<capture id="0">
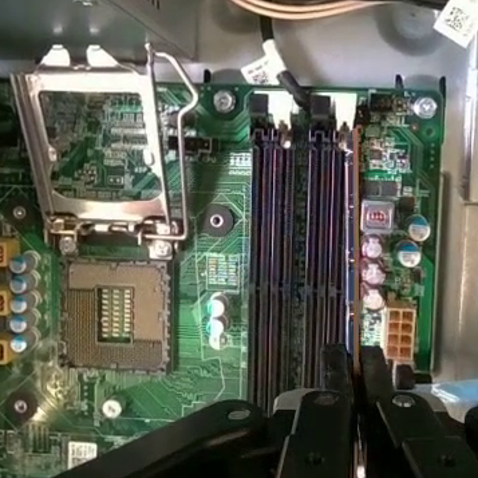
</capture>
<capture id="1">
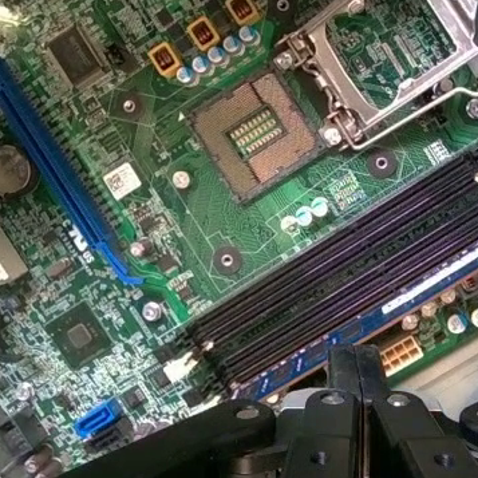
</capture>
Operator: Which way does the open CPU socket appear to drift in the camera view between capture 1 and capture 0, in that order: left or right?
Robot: left
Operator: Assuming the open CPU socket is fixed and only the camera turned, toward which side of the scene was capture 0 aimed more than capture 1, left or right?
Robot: right
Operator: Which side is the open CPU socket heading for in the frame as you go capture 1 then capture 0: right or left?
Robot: left
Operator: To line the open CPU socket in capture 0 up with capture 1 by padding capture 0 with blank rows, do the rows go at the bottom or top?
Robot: bottom
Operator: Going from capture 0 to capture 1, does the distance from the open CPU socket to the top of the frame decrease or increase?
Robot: decrease
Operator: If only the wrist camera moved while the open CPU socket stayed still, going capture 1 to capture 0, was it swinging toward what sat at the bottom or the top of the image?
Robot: the top
